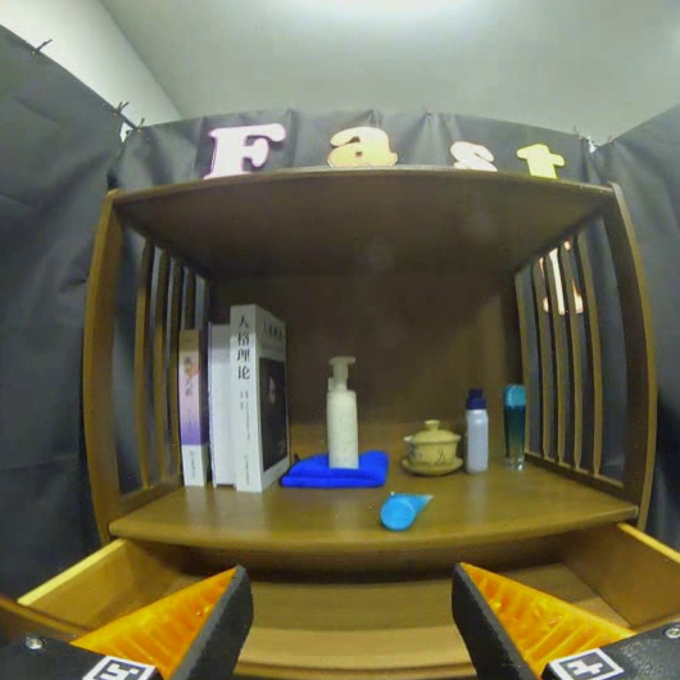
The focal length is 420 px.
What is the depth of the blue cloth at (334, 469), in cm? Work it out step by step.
True size ~ 13.2 cm
Opposite edges: (287, 471), (386, 468)
Size in the image = sqrt((386 - 287)**2 + (471 - 468)**2) = 99 px
Depth = focal length * true size / size in the image = 420 * 13.2 / 99 = 56.0 cm
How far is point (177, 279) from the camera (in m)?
0.538
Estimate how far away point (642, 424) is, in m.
0.342
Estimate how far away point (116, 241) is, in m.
0.371
